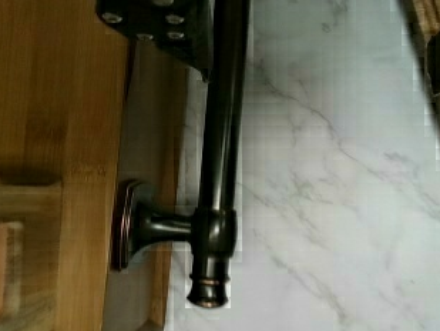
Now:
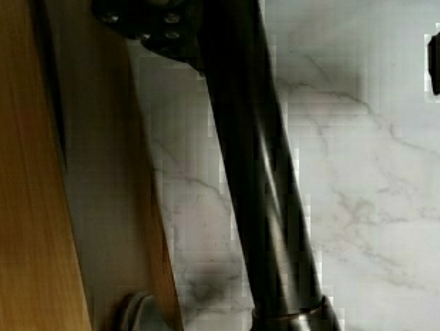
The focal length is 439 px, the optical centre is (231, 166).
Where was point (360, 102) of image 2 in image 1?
[325, 119]
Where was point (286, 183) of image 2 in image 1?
[232, 144]
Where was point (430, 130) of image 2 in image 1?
[366, 150]
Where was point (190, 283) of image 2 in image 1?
[186, 199]
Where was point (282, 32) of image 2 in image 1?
[288, 61]
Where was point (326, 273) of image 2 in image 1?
[270, 220]
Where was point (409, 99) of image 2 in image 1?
[358, 126]
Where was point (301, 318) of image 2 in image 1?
[218, 215]
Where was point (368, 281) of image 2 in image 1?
[295, 234]
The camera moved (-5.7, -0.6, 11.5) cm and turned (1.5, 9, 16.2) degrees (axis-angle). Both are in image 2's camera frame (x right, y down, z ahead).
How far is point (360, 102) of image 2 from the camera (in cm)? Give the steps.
Match in image 1: (325, 119)
Lens distortion: small
With the camera's turn undone = (325, 119) rotated by (-1.5, -9, -16.2) degrees = (241, 117)
Parallax in x = 241 - 360 = -119 px
Pixels from centre = 241 - 231 = 10 px
Depth = (focal length * move right - pixels from centre * move ahead) / parallax = (439 * (-5.7) - 10 * 11.5) / (-119) = (-2502.3 - 115) / (-119) = -2617.3 / (-119) = 22.0 cm
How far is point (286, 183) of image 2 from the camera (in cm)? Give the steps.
Match in image 1: (232, 144)
Lens distortion: small
With the camera's turn undone = (232, 144) rotated by (-1.5, -9, -16.2) degrees = (159, 166)
Parallax in x = 159 - 286 = -127 px
Pixels from centre = 159 - 231 = -72 px
Depth = (focal length * move right - pixels from centre * move ahead) / parallax = (439 * (-5.7) - (-72) * 11.5) / (-127) = (-2502.3 - (-828)) / (-127) = -1674.3 / (-127) = 13.2 cm
